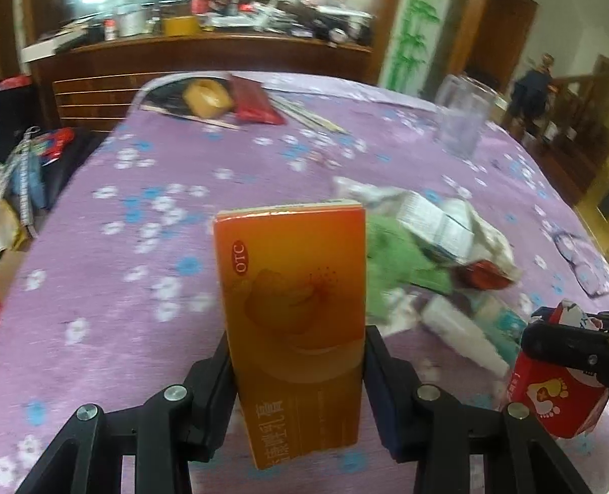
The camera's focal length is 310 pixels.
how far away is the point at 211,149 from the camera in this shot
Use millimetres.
Estimated at 406 millimetres.
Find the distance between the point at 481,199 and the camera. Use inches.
17.2 inches.
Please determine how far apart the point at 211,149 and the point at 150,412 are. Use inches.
approx 15.6 inches
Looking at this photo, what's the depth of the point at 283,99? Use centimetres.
Roughly 56.3 centimetres.
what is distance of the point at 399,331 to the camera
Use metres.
It's about 0.257 metres away.
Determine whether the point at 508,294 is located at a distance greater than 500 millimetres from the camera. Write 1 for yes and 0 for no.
0
